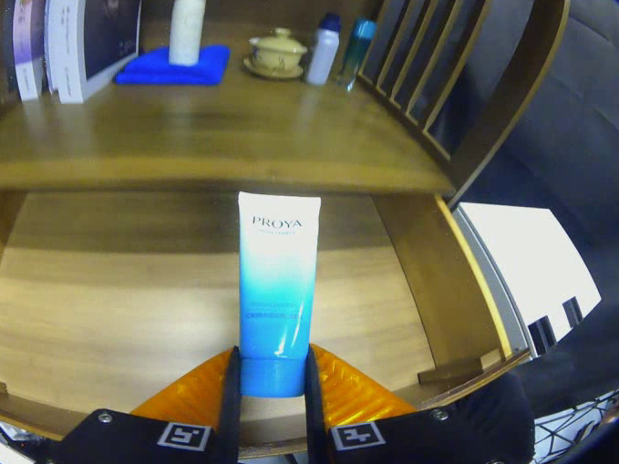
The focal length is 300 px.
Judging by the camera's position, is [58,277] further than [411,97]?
No

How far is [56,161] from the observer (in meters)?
0.18

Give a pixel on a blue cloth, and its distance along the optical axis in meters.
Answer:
(172, 68), 0.290 meters

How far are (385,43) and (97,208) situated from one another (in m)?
0.52

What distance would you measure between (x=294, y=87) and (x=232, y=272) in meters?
0.29

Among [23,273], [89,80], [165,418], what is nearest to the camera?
[165,418]

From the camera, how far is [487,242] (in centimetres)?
49.7

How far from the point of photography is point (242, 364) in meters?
0.12

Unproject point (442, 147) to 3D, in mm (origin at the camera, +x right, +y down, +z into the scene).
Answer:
(168, -118, 332)

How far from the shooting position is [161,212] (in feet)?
1.01

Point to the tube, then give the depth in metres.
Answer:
[277, 286], 0.125 metres

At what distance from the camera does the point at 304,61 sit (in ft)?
1.21

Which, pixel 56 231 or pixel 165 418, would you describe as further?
pixel 56 231

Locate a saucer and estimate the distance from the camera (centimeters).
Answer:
[274, 74], 35.3 centimeters

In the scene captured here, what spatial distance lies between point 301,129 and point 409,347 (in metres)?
0.30

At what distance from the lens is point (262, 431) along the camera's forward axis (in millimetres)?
198

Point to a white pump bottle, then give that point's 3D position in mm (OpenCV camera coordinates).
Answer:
(188, 18), at (-142, -314, 260)

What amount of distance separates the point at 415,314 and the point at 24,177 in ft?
1.42

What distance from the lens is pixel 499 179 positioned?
90.7 centimetres

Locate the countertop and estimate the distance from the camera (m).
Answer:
(201,141), 0.238 m

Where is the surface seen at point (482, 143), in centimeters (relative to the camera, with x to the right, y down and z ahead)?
(18.2, -10.1, 25.7)

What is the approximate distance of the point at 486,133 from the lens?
0.818 ft
